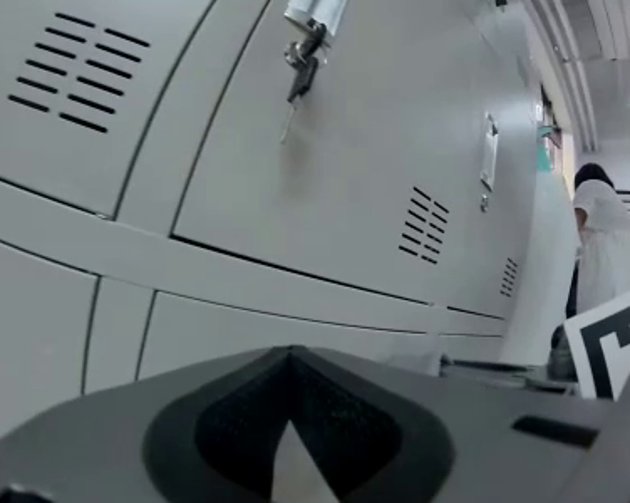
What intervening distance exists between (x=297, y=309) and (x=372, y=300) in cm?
7.1

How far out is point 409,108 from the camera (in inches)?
8.06

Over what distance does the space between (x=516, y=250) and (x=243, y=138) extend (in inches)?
19.50

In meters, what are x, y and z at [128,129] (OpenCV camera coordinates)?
(-0.096, -0.062, 0.101)

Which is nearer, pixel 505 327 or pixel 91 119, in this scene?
pixel 91 119

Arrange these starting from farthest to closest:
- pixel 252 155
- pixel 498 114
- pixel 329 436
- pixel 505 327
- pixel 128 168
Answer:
pixel 505 327 > pixel 498 114 > pixel 252 155 > pixel 128 168 > pixel 329 436

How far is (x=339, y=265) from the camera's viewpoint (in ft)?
0.610

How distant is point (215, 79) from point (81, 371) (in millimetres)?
188

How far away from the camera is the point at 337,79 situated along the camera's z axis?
0.529 feet

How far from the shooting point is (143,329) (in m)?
0.121

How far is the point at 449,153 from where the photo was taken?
24.6 centimetres

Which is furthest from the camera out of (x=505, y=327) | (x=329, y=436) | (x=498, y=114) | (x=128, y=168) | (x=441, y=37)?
(x=505, y=327)

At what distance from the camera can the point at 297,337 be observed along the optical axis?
17.6 centimetres

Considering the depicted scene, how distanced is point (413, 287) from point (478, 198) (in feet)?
0.528

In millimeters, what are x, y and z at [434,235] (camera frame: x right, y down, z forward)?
(121, -15, 246)

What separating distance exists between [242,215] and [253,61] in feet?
0.322

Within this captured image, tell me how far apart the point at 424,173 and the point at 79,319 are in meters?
0.284

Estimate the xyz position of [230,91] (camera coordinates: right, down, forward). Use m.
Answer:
(-0.048, -0.094, 0.125)

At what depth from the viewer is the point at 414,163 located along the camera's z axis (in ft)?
0.709

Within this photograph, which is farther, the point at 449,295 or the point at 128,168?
the point at 449,295

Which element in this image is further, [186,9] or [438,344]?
[438,344]

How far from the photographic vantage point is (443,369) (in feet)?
0.547

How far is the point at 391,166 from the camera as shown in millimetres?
200
